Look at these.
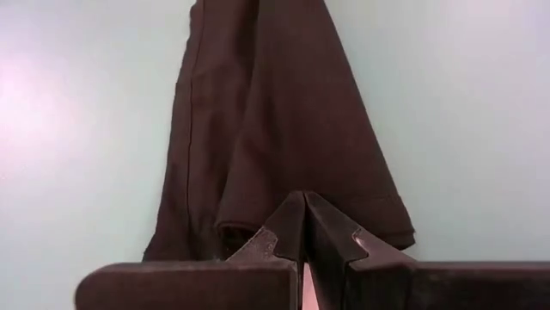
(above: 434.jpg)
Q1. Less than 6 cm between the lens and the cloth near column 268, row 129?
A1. no

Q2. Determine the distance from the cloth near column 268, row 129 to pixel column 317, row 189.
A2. 3.7 cm

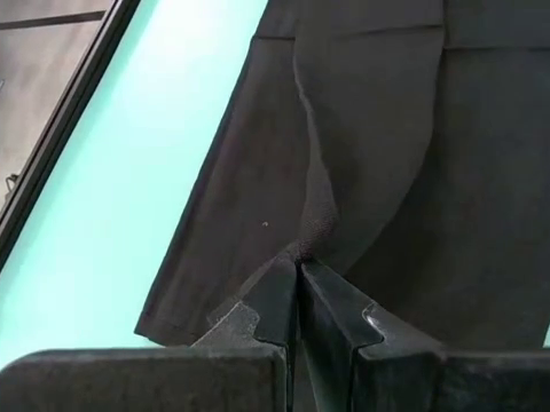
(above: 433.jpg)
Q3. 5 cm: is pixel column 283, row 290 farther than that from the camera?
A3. yes

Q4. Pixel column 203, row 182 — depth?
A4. 26.6 cm

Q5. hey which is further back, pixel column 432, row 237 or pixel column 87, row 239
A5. pixel column 87, row 239

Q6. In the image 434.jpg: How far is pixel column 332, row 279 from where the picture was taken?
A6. 6.9 cm

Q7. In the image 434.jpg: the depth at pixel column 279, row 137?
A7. 12.7 cm

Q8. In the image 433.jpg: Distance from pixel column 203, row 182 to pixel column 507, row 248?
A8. 18.7 cm

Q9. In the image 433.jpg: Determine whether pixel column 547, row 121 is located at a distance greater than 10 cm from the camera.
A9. yes

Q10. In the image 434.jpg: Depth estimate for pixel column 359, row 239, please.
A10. 6.8 cm

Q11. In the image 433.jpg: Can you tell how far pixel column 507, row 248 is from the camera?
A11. 17.5 cm

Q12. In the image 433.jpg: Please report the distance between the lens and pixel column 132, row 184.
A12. 30.5 cm

